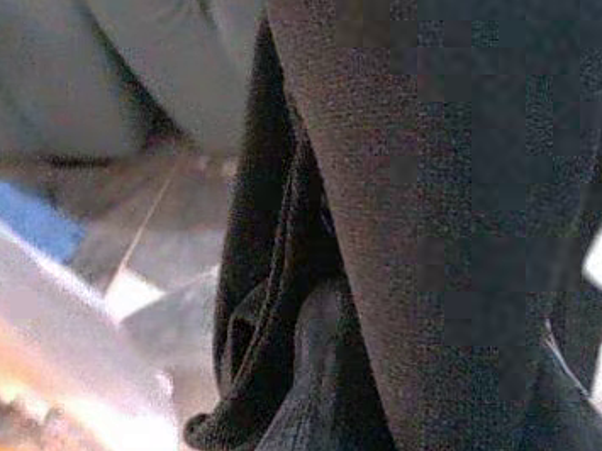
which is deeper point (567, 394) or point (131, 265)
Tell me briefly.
Point (131, 265), by depth.

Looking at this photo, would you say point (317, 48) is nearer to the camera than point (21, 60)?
yep

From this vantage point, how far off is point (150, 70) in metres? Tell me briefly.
About 0.903 meters from the camera.

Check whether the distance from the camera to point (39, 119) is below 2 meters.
yep

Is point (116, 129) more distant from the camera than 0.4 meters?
yep

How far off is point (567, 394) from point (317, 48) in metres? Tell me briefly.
About 0.040 meters apart.

